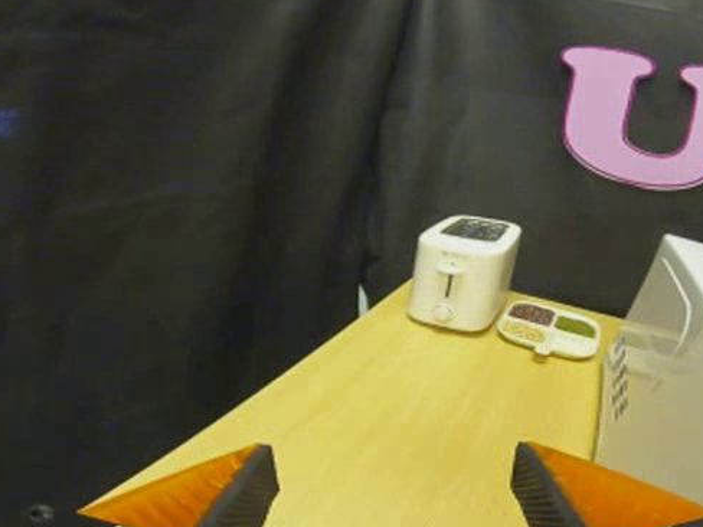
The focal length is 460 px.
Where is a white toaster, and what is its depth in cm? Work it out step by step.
Pixel: (461, 257)
Edge pixels: (415, 264), (510, 280)
Size in the image = √((510 - 415)² + (280 - 264)²) = 96 px
Actual size ≈ 13.8 cm
Distance = focal length × actual size / size in the image = 460 × 13.8 / 96 = 66.1 cm
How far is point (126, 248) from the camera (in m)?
0.529
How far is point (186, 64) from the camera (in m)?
0.498
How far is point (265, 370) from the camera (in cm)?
82.6
